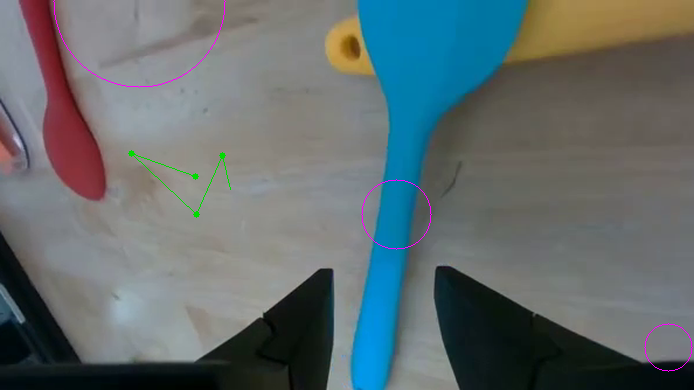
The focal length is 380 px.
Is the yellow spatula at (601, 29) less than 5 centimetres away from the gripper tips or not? No
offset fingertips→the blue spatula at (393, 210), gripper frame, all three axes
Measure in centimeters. Right 0.3 centimetres, up 2.1 centimetres, forward 0.2 centimetres
